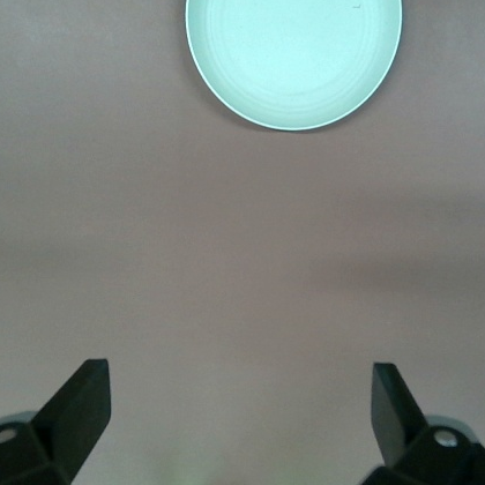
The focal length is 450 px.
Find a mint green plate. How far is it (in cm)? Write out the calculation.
Location: (296, 10)
Endpoints: (187, 30), (400, 30)
Span in the image = 400 - 187 = 213 px
Actual span ≈ 22.6 cm
Distance from the camera = focal length × actual span / span in the image = 450 × 22.6 / 213 = 47.7 cm
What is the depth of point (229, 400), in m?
0.60
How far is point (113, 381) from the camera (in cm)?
59.4
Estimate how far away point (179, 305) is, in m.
0.57
